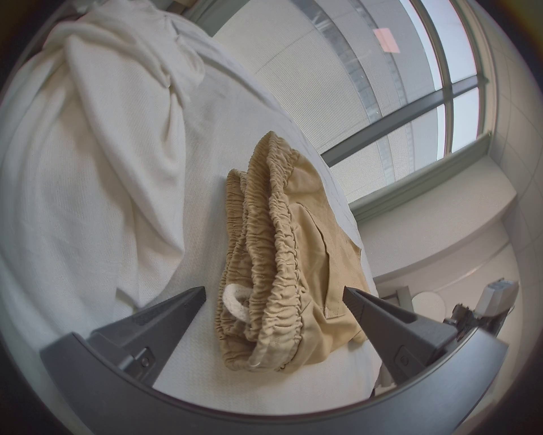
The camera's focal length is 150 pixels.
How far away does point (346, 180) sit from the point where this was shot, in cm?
Roughly 146.7 centimetres
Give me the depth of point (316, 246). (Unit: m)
Roughly 0.118 metres
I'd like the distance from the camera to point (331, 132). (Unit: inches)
Roughly 41.6 inches
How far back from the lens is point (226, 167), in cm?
Roughly 13.7 centimetres
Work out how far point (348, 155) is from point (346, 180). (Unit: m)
Roughly 0.339 metres
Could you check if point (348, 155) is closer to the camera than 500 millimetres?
Nope
